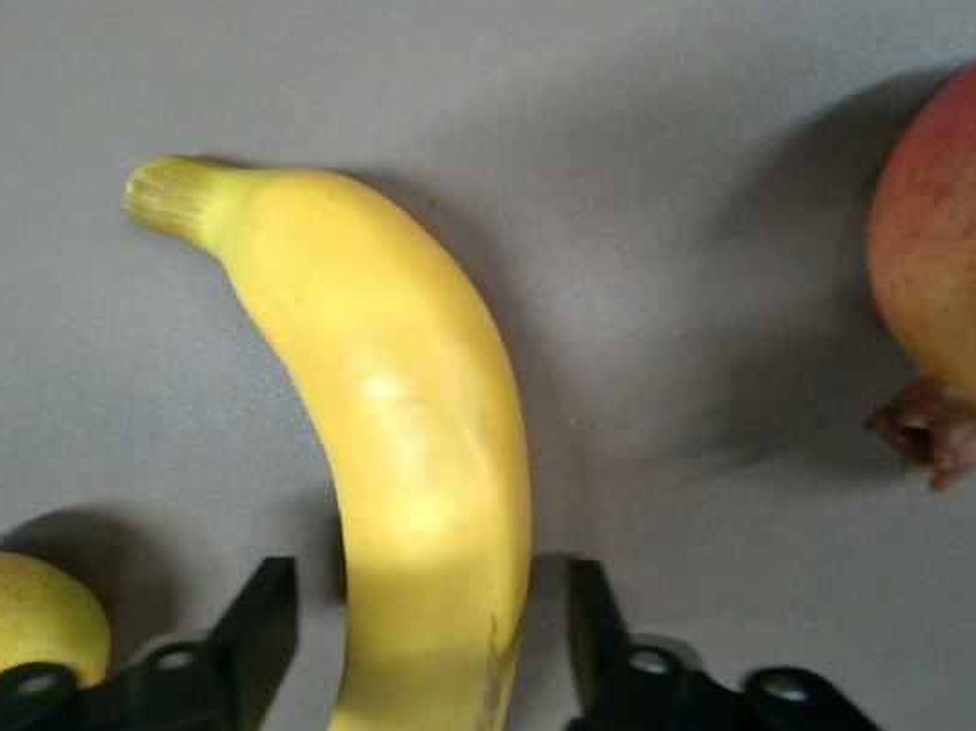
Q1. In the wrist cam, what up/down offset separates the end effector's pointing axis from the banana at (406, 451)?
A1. That's 1.9 inches up, gripper frame.

